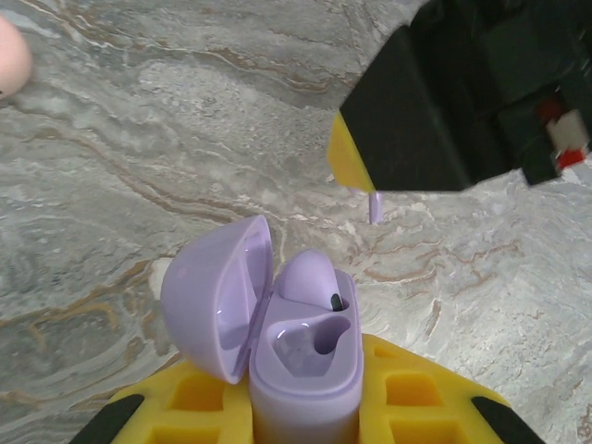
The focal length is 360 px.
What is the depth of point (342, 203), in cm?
22.3
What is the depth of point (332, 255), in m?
0.204
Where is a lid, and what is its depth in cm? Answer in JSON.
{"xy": [216, 284], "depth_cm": 6.3}
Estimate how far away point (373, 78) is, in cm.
12.7
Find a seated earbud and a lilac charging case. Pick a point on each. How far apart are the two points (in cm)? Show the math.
Seated earbud: pixel (307, 281), depth ≈ 7.7 cm
Lilac charging case: pixel (228, 323), depth ≈ 6.6 cm
Offset in the image plane ≈ 1.5 cm
Depth offset = 7.7 - 6.6 = 1.1 cm
Total distance = √(offset in the image plane² + depth offset²) = √(1.5² + 1.1²) = 1.9 cm
